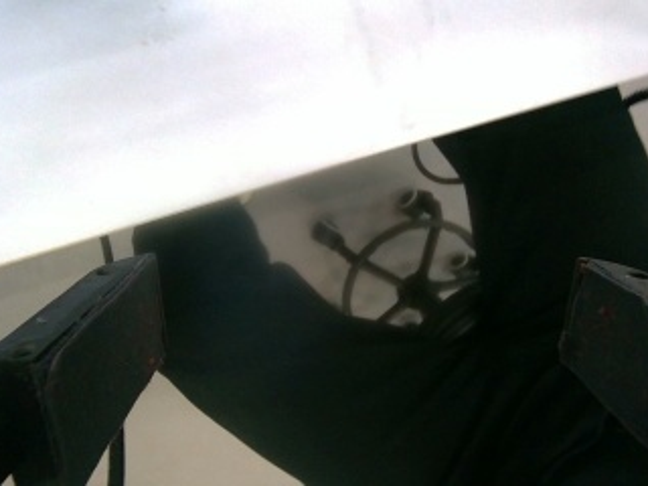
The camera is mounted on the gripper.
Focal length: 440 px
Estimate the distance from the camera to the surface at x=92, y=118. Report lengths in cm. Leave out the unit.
20.2

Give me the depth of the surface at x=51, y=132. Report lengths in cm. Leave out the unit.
20.0

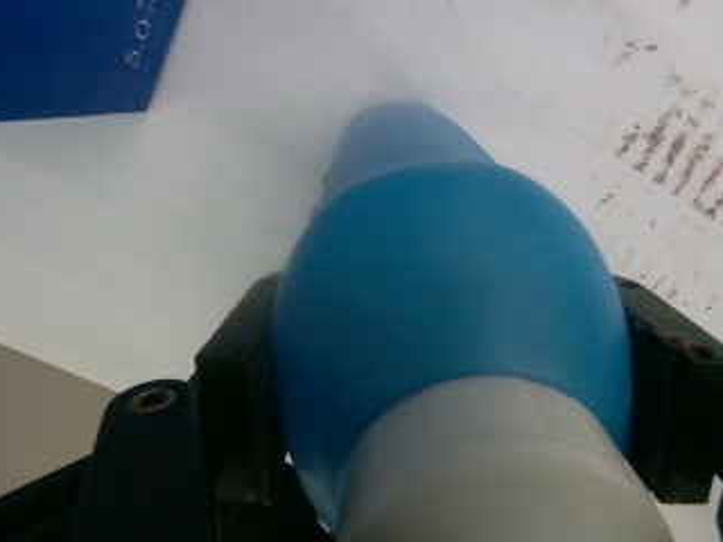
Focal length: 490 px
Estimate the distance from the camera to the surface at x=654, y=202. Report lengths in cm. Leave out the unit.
21.9

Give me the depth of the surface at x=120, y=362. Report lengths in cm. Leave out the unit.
25.3

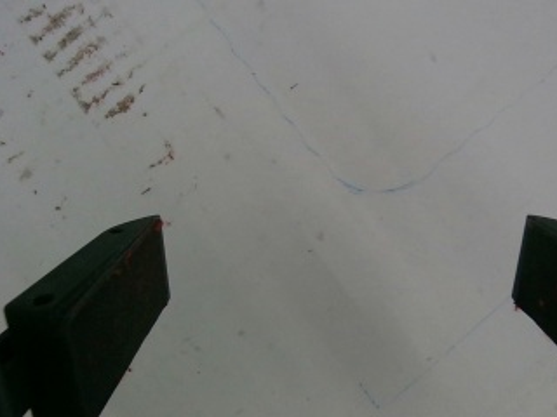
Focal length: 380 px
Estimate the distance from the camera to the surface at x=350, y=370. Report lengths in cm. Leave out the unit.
17.4

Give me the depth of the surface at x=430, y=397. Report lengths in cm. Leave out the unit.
17.2

